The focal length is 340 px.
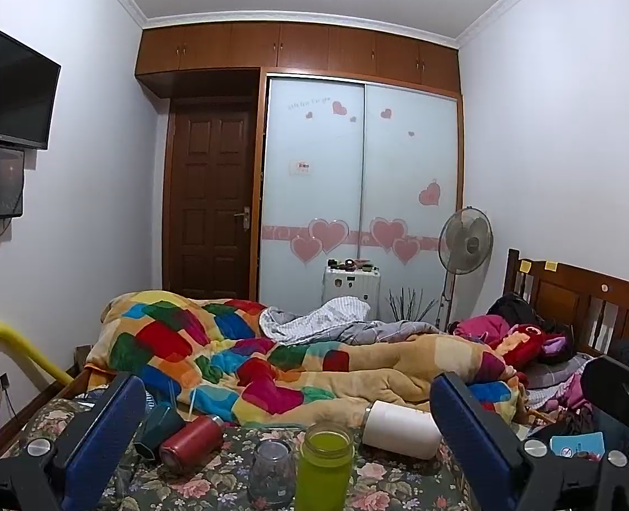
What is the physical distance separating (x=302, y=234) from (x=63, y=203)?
1.576 m

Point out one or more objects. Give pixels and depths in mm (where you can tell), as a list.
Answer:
- red bottle (193,442): 451 mm
- green cup (321,481): 304 mm
- teal cup (160,428): 457 mm
- clear glass jar (272,470)
- wooden headboard (620,297)
- colourful quilt (287,359): 1033 mm

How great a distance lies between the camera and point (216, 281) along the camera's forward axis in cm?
298.0

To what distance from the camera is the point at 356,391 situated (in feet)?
2.874

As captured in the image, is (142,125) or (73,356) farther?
(142,125)

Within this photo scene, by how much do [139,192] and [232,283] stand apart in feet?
3.780

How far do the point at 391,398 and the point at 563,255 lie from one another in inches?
46.73

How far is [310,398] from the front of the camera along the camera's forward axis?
84.7 cm

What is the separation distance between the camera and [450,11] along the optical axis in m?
1.811

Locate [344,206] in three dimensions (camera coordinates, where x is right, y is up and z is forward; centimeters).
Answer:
(21.6, 34.9, 240.3)

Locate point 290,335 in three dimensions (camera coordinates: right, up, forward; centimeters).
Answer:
(-8.5, -29.3, 122.5)

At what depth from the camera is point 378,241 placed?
243.6 cm

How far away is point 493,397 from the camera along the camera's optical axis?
79.6 cm

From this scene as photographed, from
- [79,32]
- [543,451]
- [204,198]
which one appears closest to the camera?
[543,451]

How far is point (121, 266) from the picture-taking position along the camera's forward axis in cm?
225.3

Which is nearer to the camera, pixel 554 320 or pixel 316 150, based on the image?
pixel 554 320

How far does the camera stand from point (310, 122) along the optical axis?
2.314 m

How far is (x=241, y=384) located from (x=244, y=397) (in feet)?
0.435
